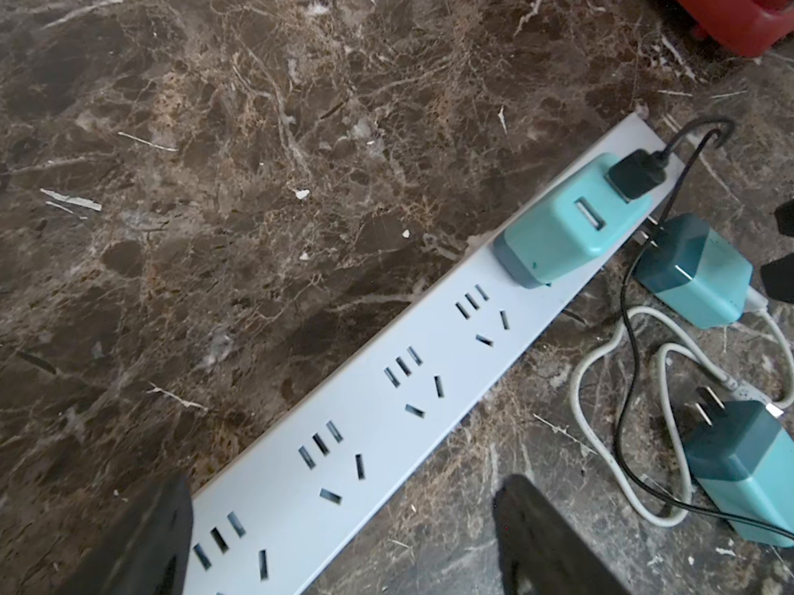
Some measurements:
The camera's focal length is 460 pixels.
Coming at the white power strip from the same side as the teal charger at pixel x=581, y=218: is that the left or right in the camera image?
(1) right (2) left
1
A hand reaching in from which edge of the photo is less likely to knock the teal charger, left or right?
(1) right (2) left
2
